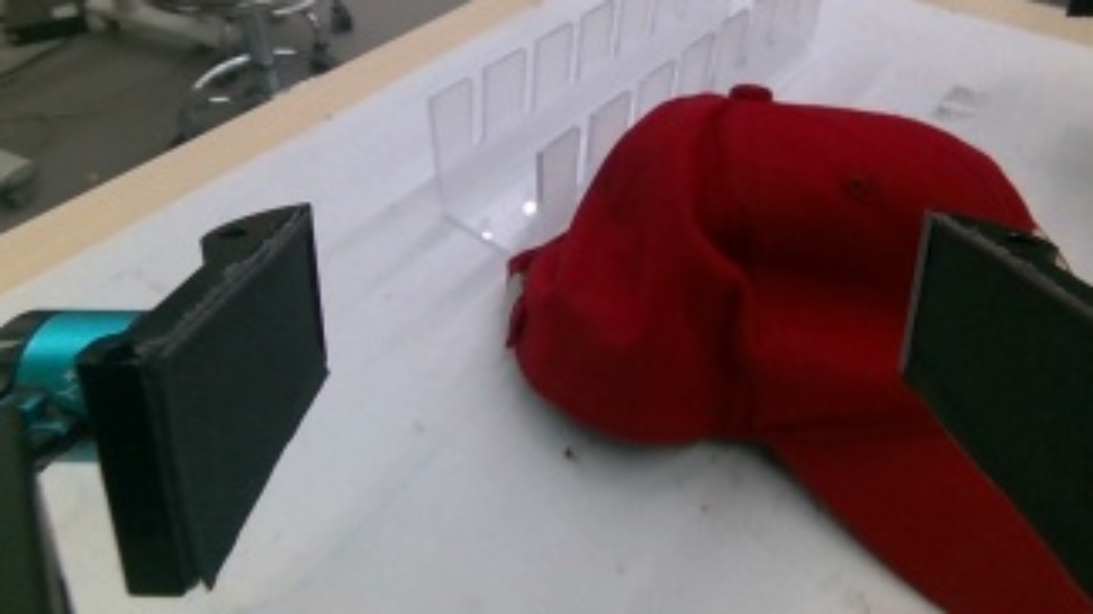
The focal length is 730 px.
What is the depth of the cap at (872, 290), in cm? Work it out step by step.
Physical size ≈ 12.9 cm
Edge pixels: (783, 467), (951, 136)
Size in pixels = √((951 - 783)² + (467 - 136)²) = 371 px
Distance from the camera = focal length · physical size / size in pixels = 730 · 12.9 / 371 = 25.4 cm
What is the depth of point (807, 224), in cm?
24.0
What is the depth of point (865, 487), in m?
0.241
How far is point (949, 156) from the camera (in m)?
0.248
